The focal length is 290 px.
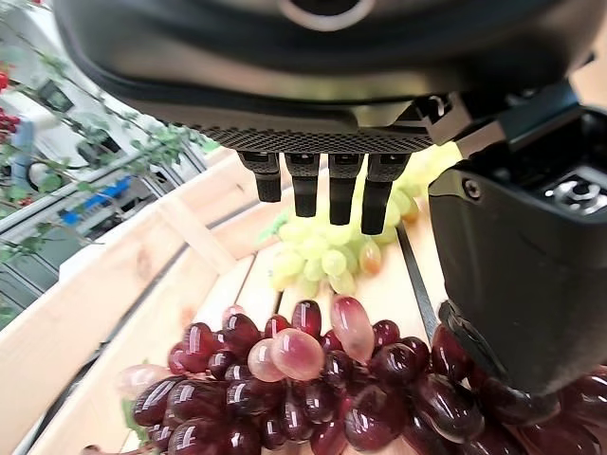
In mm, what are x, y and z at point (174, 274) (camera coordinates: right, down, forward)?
(-181, 44, 358)

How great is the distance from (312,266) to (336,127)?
8.40 inches

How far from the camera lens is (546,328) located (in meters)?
0.063

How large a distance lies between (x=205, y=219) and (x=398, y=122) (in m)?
0.382

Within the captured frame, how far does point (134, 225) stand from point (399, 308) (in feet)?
1.049

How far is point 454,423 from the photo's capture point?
114mm

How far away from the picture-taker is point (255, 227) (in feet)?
1.365

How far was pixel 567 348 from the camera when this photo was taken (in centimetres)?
6.3

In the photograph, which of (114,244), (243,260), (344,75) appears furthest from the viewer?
(243,260)

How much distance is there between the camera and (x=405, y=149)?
86 mm

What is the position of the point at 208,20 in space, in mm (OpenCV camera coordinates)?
(-17, -32, 43)

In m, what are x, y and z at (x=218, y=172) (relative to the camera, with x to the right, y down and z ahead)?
(-0.133, -0.087, 0.379)

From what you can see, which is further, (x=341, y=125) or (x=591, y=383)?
(x=591, y=383)

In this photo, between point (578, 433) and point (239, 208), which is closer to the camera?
point (578, 433)

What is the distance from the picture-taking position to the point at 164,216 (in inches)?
15.10

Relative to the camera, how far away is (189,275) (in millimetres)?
376

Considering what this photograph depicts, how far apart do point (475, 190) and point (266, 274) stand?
327 millimetres

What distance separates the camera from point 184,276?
1.211 ft

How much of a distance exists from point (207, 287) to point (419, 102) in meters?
0.386

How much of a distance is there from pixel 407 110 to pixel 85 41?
6.1 centimetres

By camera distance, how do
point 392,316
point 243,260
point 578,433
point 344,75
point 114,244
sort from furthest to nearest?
point 243,260 → point 114,244 → point 392,316 → point 578,433 → point 344,75

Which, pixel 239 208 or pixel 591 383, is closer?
pixel 591 383

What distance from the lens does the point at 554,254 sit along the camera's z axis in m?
0.053
